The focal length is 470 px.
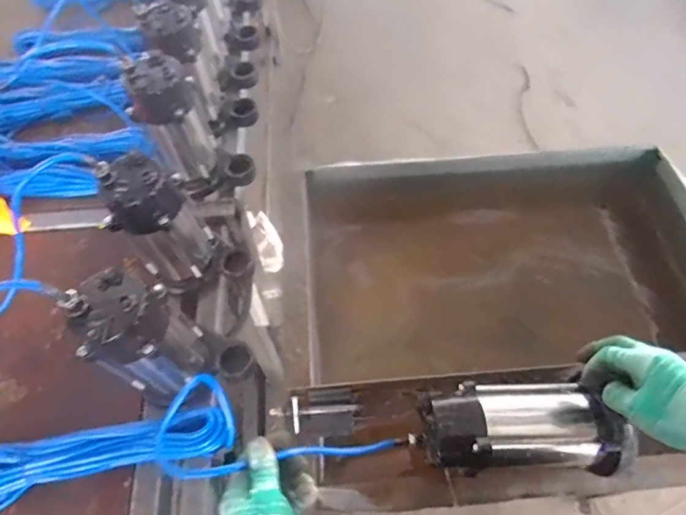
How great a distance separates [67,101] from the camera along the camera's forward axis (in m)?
0.928

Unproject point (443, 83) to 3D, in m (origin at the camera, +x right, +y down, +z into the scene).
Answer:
(0.446, -0.768, 2.066)

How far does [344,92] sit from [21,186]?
1533mm

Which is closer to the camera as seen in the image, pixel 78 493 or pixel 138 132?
pixel 78 493

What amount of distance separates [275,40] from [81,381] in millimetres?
1728

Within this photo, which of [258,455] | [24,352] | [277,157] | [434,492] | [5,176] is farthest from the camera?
[277,157]

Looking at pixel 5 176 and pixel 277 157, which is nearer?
pixel 5 176

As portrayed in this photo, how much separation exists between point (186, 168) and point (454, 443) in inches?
24.23

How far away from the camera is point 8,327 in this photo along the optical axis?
701 mm

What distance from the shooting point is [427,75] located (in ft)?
6.773

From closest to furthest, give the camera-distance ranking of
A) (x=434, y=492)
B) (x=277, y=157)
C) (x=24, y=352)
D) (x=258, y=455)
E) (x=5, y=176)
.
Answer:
1. (x=258, y=455)
2. (x=434, y=492)
3. (x=24, y=352)
4. (x=5, y=176)
5. (x=277, y=157)

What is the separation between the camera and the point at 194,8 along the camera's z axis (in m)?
0.833

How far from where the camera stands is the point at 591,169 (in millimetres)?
959

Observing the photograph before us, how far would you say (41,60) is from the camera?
90.4 cm

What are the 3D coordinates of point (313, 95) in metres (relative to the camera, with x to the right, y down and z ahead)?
(-0.133, -0.722, 2.089)

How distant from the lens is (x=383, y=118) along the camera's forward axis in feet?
6.925

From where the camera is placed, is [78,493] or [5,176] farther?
[5,176]

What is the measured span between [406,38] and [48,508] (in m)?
2.028

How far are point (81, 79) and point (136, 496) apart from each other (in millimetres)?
774

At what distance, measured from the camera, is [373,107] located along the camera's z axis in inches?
82.61

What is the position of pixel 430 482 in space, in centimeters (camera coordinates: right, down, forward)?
(11.2, 28.9, 59.9)

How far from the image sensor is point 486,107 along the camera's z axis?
2.067 metres

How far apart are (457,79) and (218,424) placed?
6.181 feet
